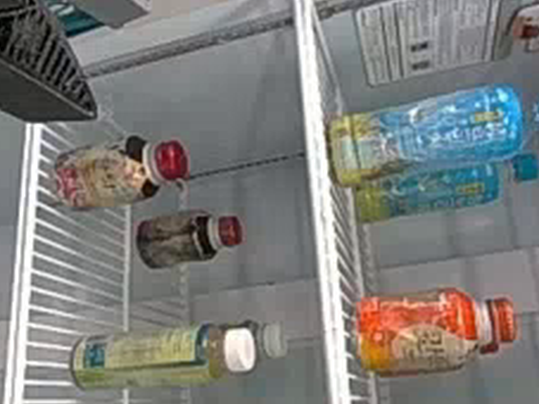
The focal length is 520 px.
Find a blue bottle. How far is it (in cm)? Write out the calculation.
Pixel: (466, 127)
Edge pixels: (446, 96), (458, 166)
Span in pixels = √((458 - 446)² + (166 - 96)²) = 71 px
Real span ≈ 6.1 cm
Distance from the camera = focal length · real span / span in pixels = 520 · 6.1 / 71 = 44.7 cm
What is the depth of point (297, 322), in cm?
73.3
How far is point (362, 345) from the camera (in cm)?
44.3
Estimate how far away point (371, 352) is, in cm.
44.2
